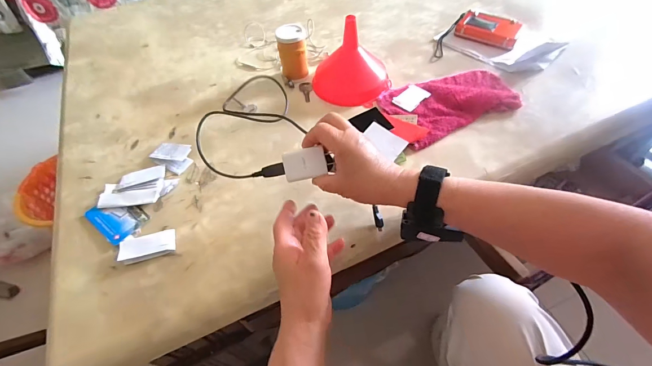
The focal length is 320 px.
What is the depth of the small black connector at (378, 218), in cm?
41.3
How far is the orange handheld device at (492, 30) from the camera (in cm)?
65.2
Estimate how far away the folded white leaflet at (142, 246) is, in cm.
41.4
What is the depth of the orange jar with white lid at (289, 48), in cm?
58.5
